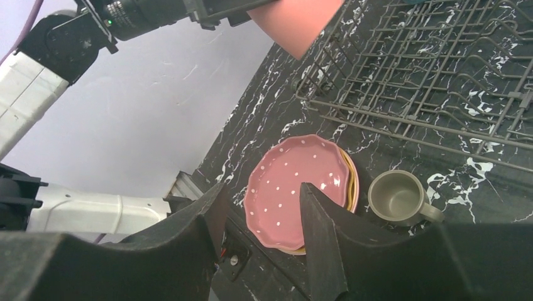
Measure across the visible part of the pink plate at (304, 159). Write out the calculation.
Actual size: about 19.4 cm
Edge pixels: (252, 231), (337, 148)
Size in the image = sqrt((337 - 252)^2 + (231 - 148)^2) = 119 px
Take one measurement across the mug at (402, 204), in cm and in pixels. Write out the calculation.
Actual size: about 7.2 cm
Edge pixels: (380, 174), (416, 223)
Size in the image = sqrt((416 - 380)^2 + (223 - 174)^2) = 61 px
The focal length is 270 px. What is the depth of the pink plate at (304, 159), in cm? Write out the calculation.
Depth = focal length * actual size / size in the image = 270 * 19.4 / 119 = 44.0 cm
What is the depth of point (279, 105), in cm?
66.5
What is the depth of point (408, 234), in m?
0.357
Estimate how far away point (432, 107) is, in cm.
40.9
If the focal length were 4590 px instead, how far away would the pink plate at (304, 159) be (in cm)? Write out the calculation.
Depth = focal length * actual size / size in the image = 4590 * 19.4 / 119 = 748.3 cm
